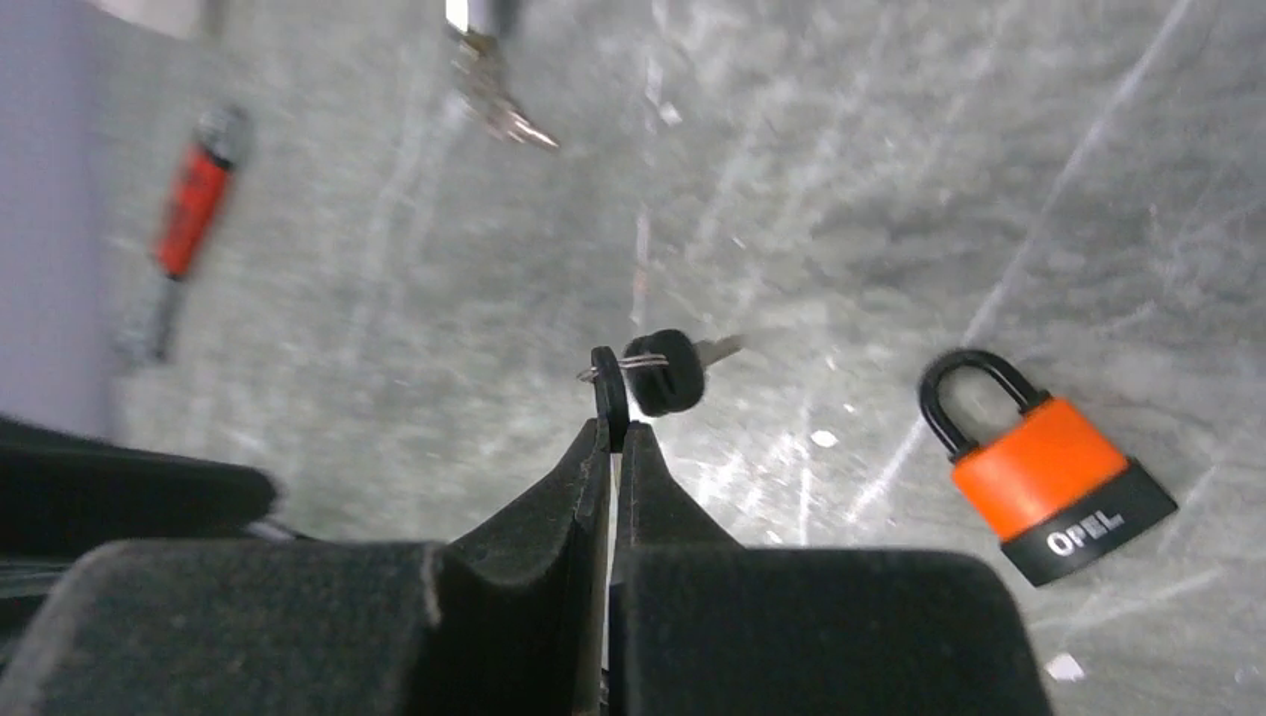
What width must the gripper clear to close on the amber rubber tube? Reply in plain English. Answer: The camera can't see the amber rubber tube from here.
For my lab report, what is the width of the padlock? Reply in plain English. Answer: 1.7 inches wide.
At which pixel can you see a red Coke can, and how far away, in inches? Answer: I can't tell, because I don't see any red Coke can.
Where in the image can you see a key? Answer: (x=665, y=370)
